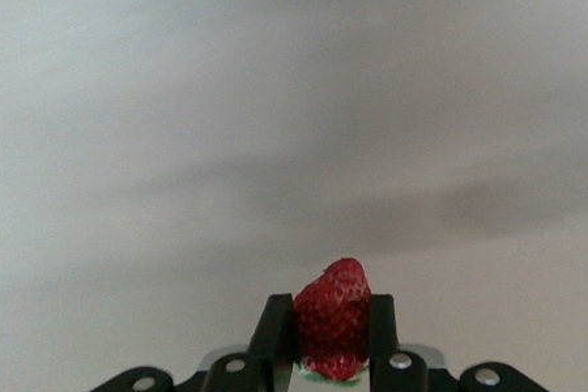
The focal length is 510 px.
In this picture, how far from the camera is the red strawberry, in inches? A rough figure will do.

6 in.

